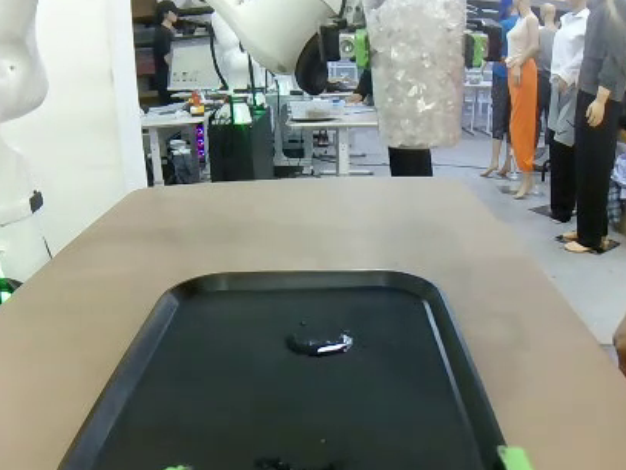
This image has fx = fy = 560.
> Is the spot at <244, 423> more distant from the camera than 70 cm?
nope
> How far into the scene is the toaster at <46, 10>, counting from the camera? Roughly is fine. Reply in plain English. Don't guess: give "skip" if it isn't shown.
skip
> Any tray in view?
yep
